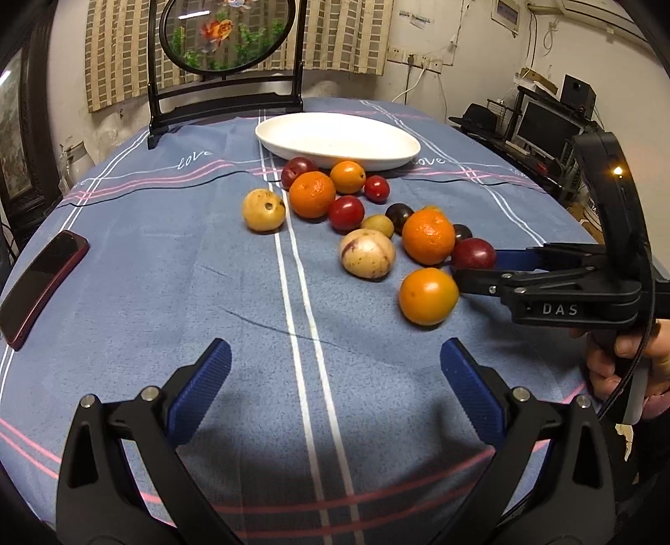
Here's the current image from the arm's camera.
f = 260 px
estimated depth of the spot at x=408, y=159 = 31.2 centimeters.
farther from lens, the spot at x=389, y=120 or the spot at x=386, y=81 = The spot at x=386, y=81.
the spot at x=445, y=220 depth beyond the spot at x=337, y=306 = 2.8 centimeters.
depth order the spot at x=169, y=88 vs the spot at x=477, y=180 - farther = The spot at x=169, y=88.
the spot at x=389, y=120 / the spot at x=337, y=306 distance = 52.4 centimeters.
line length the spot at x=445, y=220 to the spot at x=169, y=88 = 123.0 centimeters.
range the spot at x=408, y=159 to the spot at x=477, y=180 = 13.4 centimeters.
